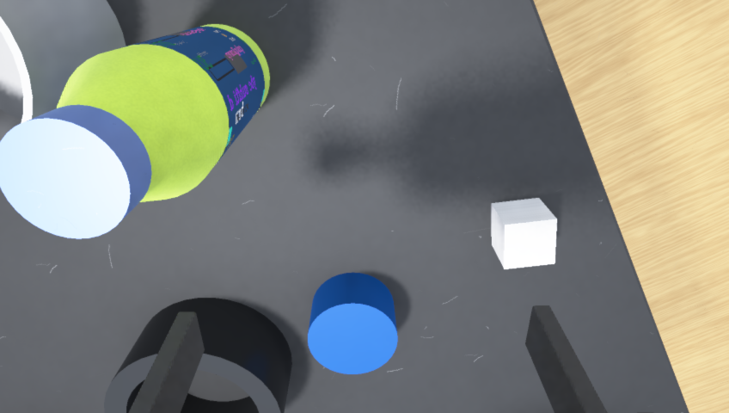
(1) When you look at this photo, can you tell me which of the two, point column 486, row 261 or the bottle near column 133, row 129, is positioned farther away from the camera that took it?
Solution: point column 486, row 261
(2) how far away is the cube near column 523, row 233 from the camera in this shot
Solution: around 249 mm
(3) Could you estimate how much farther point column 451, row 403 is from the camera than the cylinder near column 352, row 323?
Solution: around 70 mm
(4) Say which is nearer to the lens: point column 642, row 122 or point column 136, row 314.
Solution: point column 136, row 314
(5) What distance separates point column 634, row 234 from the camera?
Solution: around 1227 mm
